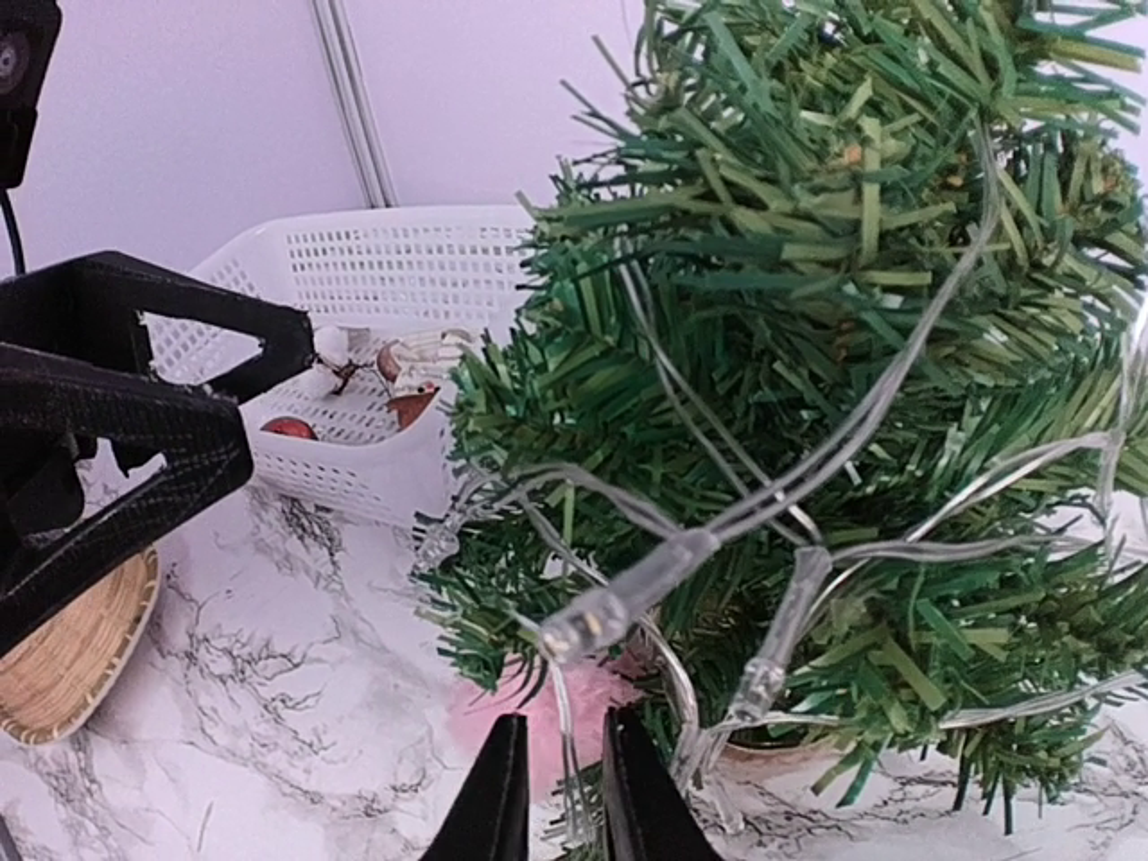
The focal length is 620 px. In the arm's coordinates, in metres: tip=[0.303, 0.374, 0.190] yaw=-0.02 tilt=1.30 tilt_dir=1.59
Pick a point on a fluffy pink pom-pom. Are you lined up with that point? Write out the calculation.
Fluffy pink pom-pom: at (469, 727)
Going straight down, the gripper lands: below the image
Offset right in the image ~ -0.070 m
Offset up in the image ~ 0.072 m
Image right, in the arm's axes = (cos(yaw), sin(yaw)) = (cos(-0.02), sin(-0.02)) = (1.000, -0.020)
Image up, in the arm's axes = (-sin(yaw), cos(yaw)) = (0.020, 1.000)
Move = offset right * image right + offset up * image up = -0.070 * (1.000, -0.020) + 0.072 * (0.020, 1.000) = (-0.069, 0.073) m
Goal = tip + move = (0.303, 0.374) + (-0.069, 0.073) = (0.234, 0.447) m
Distance to move = sqrt((-0.069)**2 + 0.073**2) = 0.100 m
Lined up (within 0.02 m)? 0.100 >= 0.02, so no
